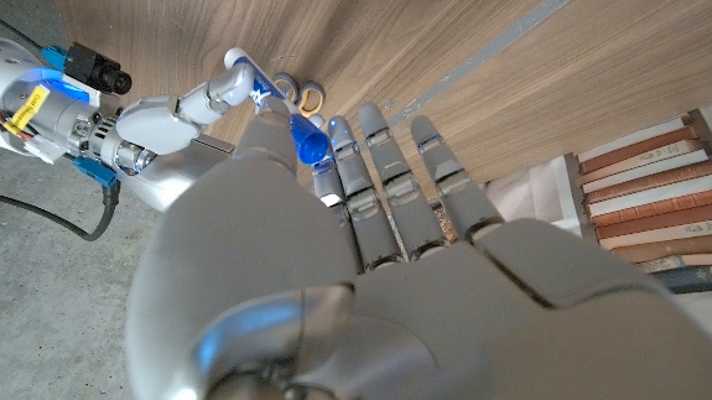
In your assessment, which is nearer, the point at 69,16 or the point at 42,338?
the point at 69,16

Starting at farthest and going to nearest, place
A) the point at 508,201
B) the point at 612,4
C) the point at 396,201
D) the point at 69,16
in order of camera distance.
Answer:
the point at 508,201 → the point at 69,16 → the point at 612,4 → the point at 396,201

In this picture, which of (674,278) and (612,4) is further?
(674,278)

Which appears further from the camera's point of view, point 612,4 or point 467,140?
point 467,140

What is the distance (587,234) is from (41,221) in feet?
3.57

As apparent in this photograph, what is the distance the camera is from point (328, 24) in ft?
1.10

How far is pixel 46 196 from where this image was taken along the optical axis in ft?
2.05

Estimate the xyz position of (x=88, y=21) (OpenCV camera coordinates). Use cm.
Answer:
(-37.9, -23.2, 38.1)

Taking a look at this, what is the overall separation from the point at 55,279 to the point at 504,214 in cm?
97.1

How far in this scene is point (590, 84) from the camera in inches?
14.27

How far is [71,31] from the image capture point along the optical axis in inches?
15.77

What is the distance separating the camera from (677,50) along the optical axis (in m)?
0.31

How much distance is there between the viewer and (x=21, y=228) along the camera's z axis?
1.957ft

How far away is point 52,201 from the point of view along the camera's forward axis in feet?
2.06

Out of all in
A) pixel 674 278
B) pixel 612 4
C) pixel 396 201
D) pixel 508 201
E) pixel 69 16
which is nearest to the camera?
pixel 396 201

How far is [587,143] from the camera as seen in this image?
1.478 feet

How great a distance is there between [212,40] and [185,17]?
36mm

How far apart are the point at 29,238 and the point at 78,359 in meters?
0.27

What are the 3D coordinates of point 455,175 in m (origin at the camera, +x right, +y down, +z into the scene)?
(0.039, -0.009, 0.109)

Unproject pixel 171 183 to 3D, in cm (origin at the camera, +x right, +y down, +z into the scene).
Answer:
(-15.8, -1.3, 23.1)

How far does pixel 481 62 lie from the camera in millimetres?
353

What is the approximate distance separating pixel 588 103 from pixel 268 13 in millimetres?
439

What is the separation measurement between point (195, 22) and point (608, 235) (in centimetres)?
63.1
